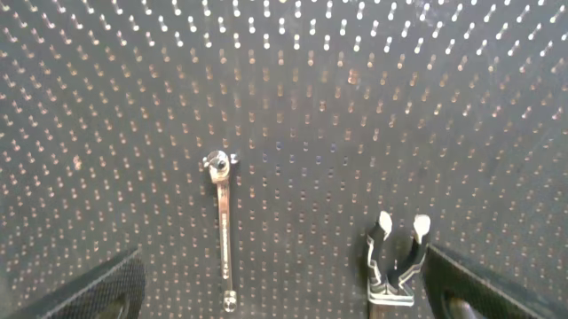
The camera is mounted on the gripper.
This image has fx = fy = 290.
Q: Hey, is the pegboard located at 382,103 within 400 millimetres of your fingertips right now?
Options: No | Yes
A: Yes
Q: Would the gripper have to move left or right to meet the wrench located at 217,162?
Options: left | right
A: left
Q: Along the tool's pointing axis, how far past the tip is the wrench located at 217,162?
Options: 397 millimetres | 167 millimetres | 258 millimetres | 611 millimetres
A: 167 millimetres
